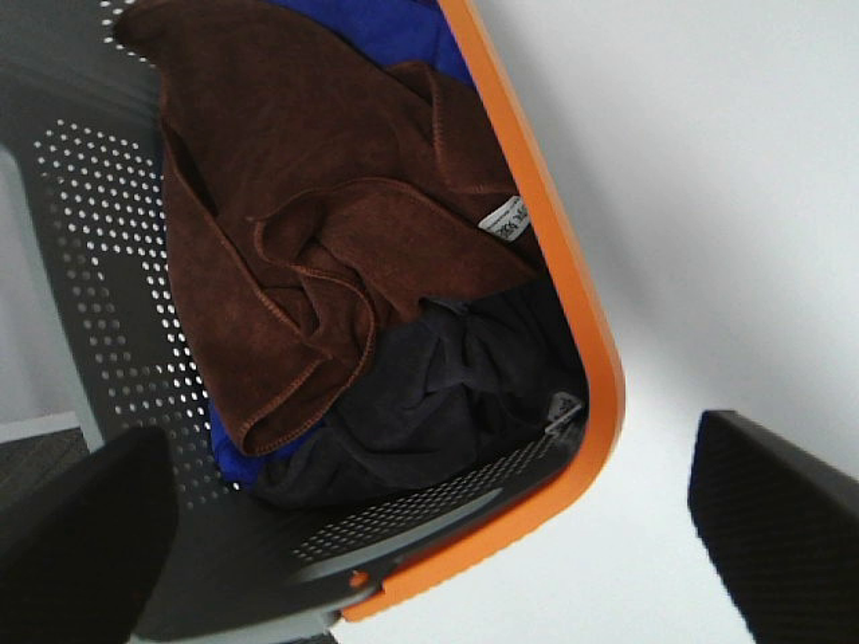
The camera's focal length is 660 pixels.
> Across and up/down, how far is the orange-rimmed grey basket seen at [541, 200] from where the TCP is pointing?
That's 4.2 centimeters to the right and 2.0 centimeters up.
> Given the gripper's current pointing direction, how far ahead of the fingertips is the maroon-brown towel seen at [309, 227]?
Something like 26.4 centimeters.
> The maroon-brown towel seen at [309, 227] is to the right of the end effector, true? Write 1 for yes and 0 for no.
0
> How much does the wrist need to advance for the fingertips to be even with the orange-rimmed grey basket seen at [541, 200]?
12.7 centimeters in the pointing direction.
